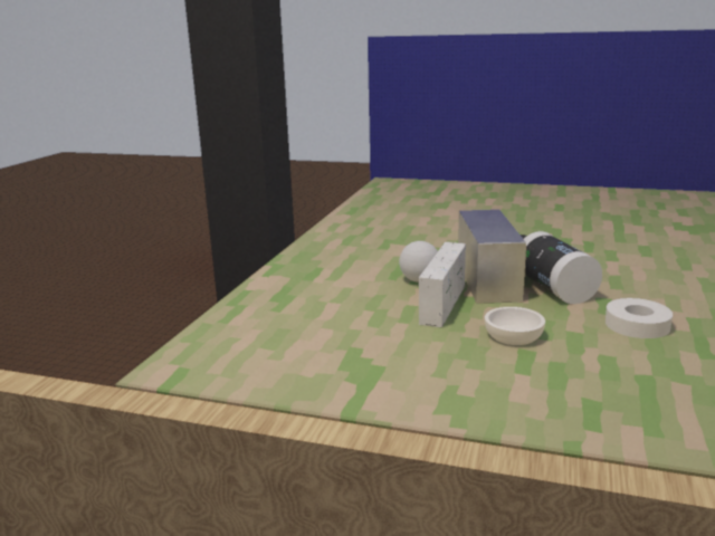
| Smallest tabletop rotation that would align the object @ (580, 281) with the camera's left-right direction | 75 degrees |
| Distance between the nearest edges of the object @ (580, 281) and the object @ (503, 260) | 0.4 inches |
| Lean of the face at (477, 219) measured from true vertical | 90 degrees |
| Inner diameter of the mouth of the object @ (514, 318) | 2.3 inches |
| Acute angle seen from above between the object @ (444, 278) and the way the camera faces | 20 degrees |
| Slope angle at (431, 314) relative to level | 90 degrees |
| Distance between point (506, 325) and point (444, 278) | 3.7 inches |
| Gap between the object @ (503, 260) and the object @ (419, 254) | 1.4 inches |
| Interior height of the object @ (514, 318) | 0.7 inches |
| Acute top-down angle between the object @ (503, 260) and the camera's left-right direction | 89 degrees |
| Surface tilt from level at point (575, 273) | 90 degrees |
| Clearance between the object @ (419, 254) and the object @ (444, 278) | 0.3 inches |
